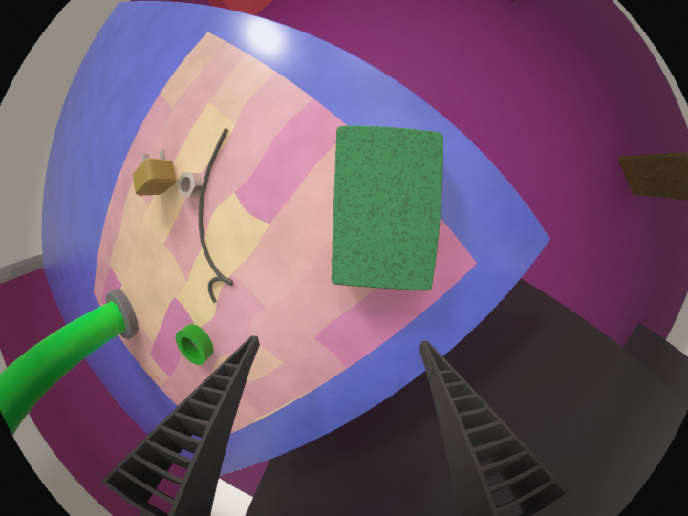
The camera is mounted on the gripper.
From the camera, how far is the sponge at x=386, y=206? Give it in mm.
Roughly 149 mm from the viewpoint.

From the camera, how far is the nut at x=185, y=184? Give it in mm.
Roughly 199 mm from the viewpoint.

From the camera, how far is pixel x=476, y=39? Give it in mm.
Roughly 725 mm from the viewpoint.

From the camera, how far is pixel x=449, y=286? Give it in mm.
Roughly 192 mm from the viewpoint.

From the camera, how far is pixel x=325, y=126? Give it in mm.
Roughly 175 mm from the viewpoint.

